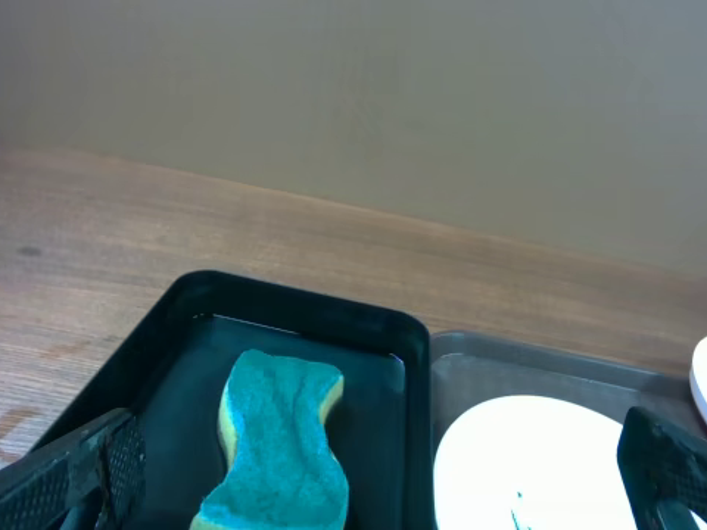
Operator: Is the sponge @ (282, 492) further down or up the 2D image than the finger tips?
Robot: Down
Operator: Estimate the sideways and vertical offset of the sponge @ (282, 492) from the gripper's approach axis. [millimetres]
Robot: Left by 47 mm / down by 123 mm
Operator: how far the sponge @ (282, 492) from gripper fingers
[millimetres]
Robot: 156 mm
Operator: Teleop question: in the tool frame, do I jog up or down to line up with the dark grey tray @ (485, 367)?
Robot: Down
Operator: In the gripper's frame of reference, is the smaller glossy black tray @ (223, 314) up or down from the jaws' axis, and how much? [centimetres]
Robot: Down by 12.1 cm
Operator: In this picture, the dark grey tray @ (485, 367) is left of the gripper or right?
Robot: Right
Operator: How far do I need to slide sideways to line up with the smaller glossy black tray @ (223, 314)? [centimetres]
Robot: Left by 12.2 cm
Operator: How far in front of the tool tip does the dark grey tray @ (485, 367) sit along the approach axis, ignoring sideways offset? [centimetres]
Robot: 24.1 cm
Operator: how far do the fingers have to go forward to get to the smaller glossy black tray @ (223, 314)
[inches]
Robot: 9.5 in
